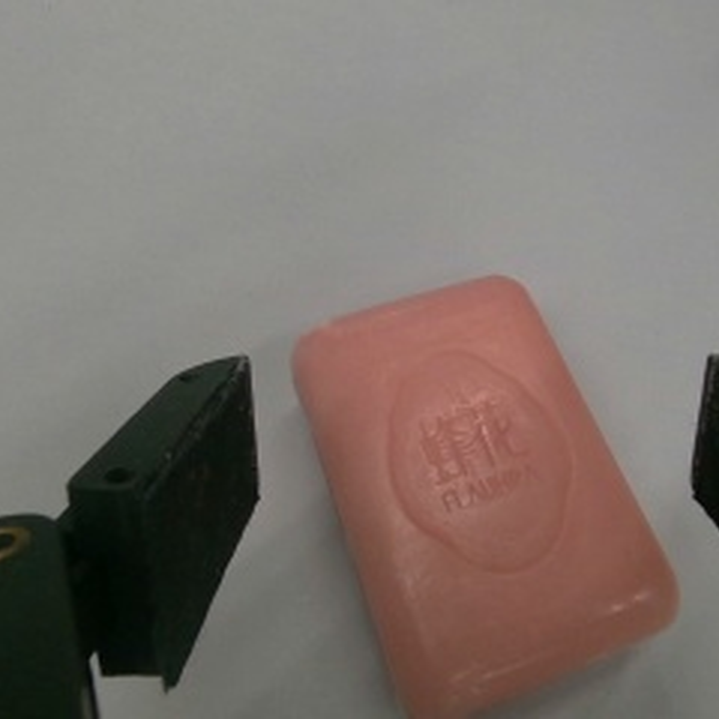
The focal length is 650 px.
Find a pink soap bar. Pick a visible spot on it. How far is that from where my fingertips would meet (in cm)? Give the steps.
Where the fingertips would meet: pixel (463, 403), depth ≈ 11.4 cm
Pink soap bar: pixel (516, 573), depth ≈ 11.0 cm
Forward = object depth - fingertip depth = 11.0 - 11.4 = -0.4 cm
Right of the fingertips ≈ 0.9 cm
Down from the fingertips ≈ 2.9 cm
Distance = √(forward² + right² + down²) = √((-0.4)² + 0.9² + 2.9²) = 3.1 cm
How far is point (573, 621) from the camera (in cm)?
10.8
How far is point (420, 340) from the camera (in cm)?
12.9
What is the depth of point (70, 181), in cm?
17.8
